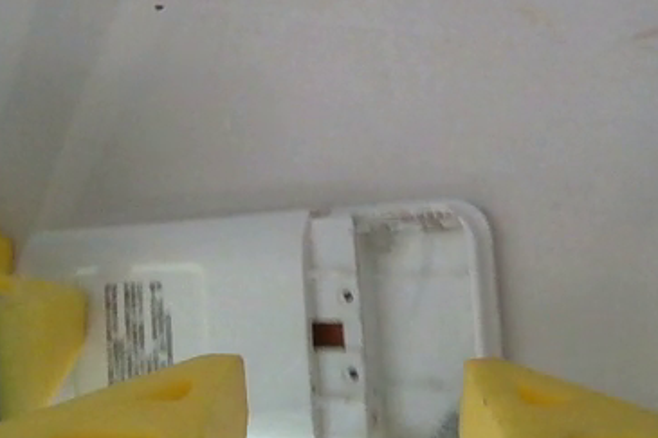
**Question:** Find the depth of the remote control seen at (206,300). Give it in millimeters. Number only.
**Answer:** 159

**Question:** The remote control seen at (206,300) left of the gripper?
**Answer:** yes

